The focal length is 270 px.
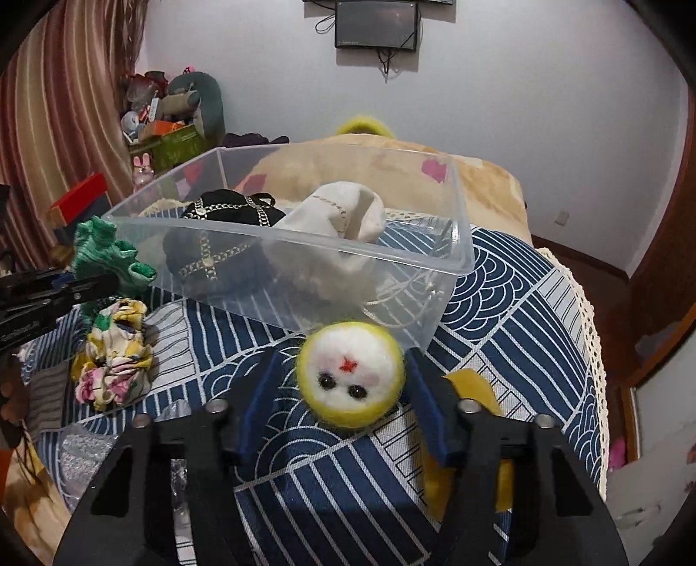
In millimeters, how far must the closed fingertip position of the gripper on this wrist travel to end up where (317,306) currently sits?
31

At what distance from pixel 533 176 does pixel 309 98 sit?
1331 mm

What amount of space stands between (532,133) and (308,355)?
158.7 centimetres

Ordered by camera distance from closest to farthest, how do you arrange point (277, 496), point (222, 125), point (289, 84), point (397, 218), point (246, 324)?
point (277, 496) → point (246, 324) → point (397, 218) → point (289, 84) → point (222, 125)

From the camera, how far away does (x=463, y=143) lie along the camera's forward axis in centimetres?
116.9

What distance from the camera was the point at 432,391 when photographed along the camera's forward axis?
3.24 inches

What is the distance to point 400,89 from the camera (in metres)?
1.06

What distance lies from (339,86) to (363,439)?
152.9 centimetres

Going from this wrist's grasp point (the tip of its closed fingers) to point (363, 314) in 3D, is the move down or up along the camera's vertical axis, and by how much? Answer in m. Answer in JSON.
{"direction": "up", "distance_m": 0.025}

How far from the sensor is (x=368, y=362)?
0.10 meters

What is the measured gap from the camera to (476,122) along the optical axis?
106.3cm

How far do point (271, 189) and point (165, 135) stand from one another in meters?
1.37

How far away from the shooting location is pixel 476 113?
1.02 meters

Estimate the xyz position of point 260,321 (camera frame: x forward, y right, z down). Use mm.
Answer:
(165, -50, 20)

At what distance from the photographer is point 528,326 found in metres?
0.14

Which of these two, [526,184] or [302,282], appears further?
[526,184]

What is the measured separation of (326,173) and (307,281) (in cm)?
17.5

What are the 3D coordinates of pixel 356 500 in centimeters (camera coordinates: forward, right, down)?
(9.3, 0.7, 9.4)

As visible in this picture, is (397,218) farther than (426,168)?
Yes

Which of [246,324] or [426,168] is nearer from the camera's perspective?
[246,324]

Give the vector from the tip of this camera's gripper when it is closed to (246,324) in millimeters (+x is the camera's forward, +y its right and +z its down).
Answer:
(37, -62, -14)

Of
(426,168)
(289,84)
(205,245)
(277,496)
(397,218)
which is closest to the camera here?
(277,496)

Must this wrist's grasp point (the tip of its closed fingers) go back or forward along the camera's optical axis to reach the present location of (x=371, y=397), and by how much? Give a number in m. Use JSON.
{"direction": "back", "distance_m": 0.028}

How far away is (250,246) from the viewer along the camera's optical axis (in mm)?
116

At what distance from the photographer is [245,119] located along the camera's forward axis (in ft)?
4.47

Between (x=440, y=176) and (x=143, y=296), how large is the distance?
0.28 metres

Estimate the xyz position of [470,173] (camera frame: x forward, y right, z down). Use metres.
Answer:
(0.599, 0.340, -0.303)
